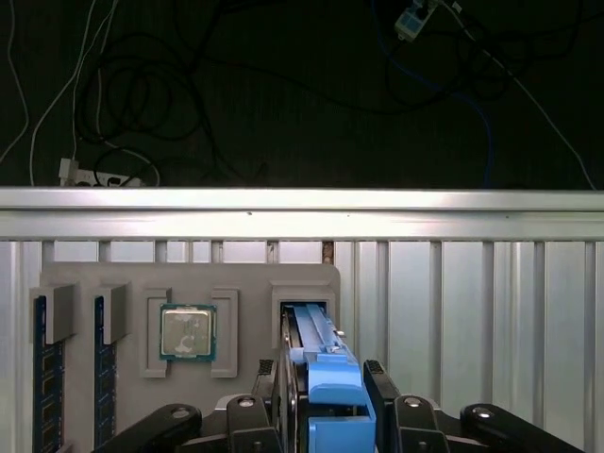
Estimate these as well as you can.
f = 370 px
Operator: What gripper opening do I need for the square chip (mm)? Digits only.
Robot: 37
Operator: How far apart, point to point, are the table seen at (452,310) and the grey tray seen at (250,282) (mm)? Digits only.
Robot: 150
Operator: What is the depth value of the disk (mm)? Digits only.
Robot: 148
